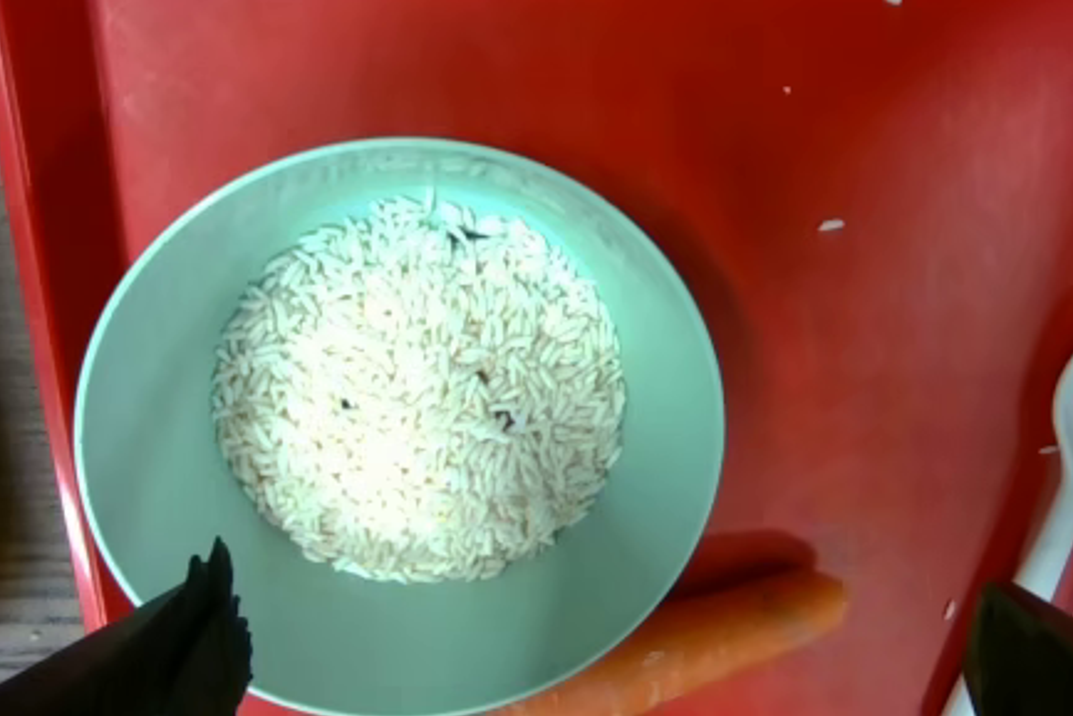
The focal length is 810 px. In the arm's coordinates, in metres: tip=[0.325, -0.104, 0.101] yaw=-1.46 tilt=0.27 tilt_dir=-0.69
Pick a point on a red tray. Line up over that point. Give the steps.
Red tray: pixel (650, 35)
Where the gripper would land: (518, 373)
Offset right in the image: about 0.033 m
Offset up in the image: about 0.077 m
Image right, in the arm's axes = (cos(yaw), sin(yaw)) = (cos(-1.46), sin(-1.46)) = (0.111, -0.994)
Image up, in the arm's axes = (-sin(yaw), cos(yaw)) = (0.994, 0.111)
Move = offset right * image right + offset up * image up = 0.033 * (0.111, -0.994) + 0.077 * (0.994, 0.111) = (0.080, -0.024) m
Goal = tip + move = (0.325, -0.104) + (0.080, -0.024) = (0.405, -0.128) m
Length of the move = sqrt(0.080^2 + (-0.024)^2) = 0.084 m
Already lined up (within 0.02 m)? 0.084 >= 0.02, so no
